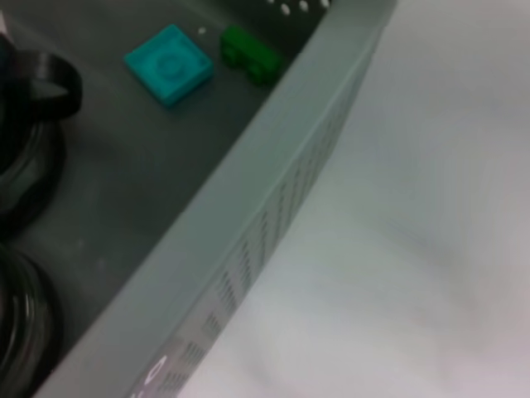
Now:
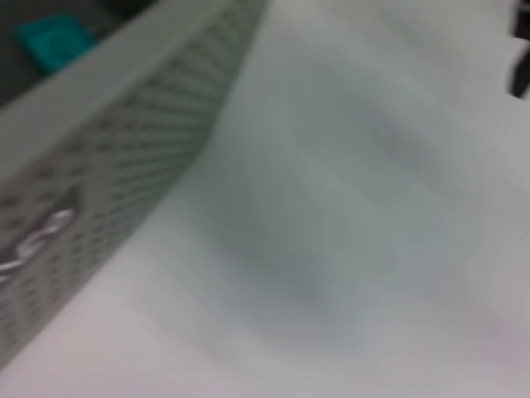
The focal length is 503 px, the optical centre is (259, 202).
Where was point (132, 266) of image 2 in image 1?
[267, 306]
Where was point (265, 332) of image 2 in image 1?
[422, 372]
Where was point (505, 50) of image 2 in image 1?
out of view
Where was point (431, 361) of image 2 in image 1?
out of view
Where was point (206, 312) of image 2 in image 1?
[351, 352]
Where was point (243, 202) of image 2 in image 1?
[384, 215]
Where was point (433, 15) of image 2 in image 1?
out of view
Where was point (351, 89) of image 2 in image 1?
[517, 36]
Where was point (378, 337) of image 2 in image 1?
out of view
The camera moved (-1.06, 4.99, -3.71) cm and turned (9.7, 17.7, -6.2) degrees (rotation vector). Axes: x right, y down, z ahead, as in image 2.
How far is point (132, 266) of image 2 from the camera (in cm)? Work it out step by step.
Same point in image 1: (267, 306)
Lens distortion: small
With the camera's turn undone = (267, 306) rotated by (-9.7, -17.7, 6.2) degrees = (85, 398)
Parallax in y = 398 - 266 = 132 px
Pixels from centre = 398 - 202 = 196 px
Depth = (focal length * move down - pixels from centre * move ahead) / parallax = (503 * 4.99 - 196 * (-3.71)) / 132 = (2509.97 - (-727.16)) / 132 = 3237.13 / 132 = 24.5 cm
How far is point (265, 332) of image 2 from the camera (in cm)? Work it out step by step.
Same point in image 1: (422, 372)
Lens distortion: small
With the camera's turn undone = (422, 372) rotated by (-9.7, -17.7, 6.2) degrees = (243, 473)
Parallax in y = 473 - 332 = 141 px
Pixels from centre = 473 - 202 = 271 px
Depth = (focal length * move down - pixels from centre * move ahead) / parallax = (503 * 4.99 - 271 * (-3.71)) / 141 = (2509.97 - (-1005.41)) / 141 = 3515.38 / 141 = 24.9 cm
